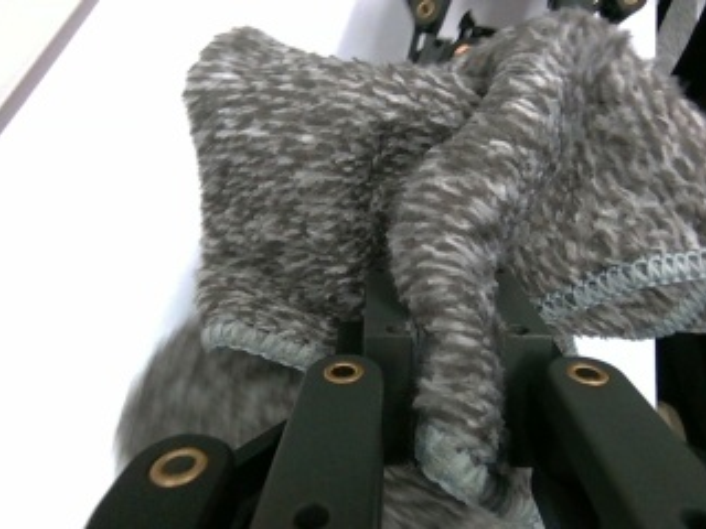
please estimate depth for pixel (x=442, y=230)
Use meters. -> It's about 0.082 m away.
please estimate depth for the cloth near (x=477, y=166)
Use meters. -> It's about 0.085 m away.
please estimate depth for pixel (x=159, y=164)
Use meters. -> It's about 0.208 m away.
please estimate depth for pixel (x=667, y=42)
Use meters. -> It's about 1.053 m away.
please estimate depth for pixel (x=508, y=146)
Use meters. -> It's about 0.084 m away.
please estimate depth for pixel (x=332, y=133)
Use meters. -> It's about 0.096 m away.
